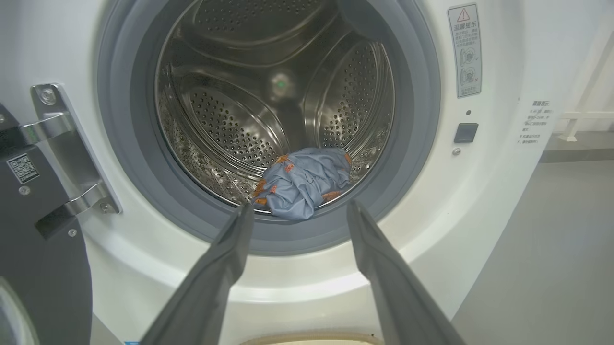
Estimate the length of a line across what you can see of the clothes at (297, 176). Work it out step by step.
Actual span ~ 10.0 cm
Endpoints: (281, 157), (320, 204)
Apparent span = sqrt((320 - 281)**2 + (204 - 157)**2) = 61 px
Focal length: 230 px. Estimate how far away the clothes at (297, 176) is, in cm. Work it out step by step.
Distance from the camera = focal length * actual span / apparent span = 230 * 10.0 / 61 = 37.7 cm
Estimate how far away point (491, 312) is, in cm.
51.8
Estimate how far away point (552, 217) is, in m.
0.801
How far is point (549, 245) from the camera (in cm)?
68.5
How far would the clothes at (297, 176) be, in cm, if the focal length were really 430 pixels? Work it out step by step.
Distance from the camera = focal length * actual span / apparent span = 430 * 10.0 / 61 = 70.5 cm
